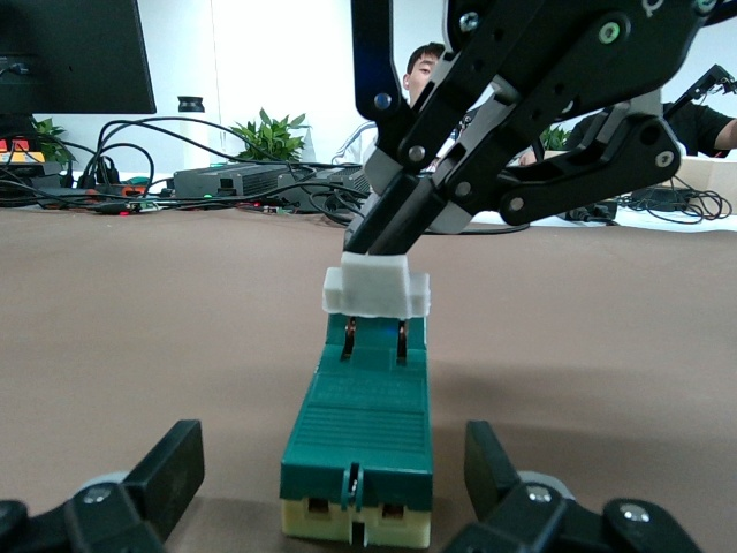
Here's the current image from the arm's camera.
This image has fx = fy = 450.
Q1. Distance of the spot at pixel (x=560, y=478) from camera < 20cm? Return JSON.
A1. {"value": true}

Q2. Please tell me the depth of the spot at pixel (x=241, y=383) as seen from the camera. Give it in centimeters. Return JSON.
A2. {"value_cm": 21.9}

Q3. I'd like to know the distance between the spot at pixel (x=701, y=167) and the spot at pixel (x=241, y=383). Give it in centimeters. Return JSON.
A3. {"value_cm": 91.2}

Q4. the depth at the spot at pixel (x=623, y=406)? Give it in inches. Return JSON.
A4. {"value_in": 8.1}

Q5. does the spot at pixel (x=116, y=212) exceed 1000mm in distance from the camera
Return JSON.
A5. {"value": false}

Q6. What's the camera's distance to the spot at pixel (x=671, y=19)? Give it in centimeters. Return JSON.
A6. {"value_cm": 13.0}

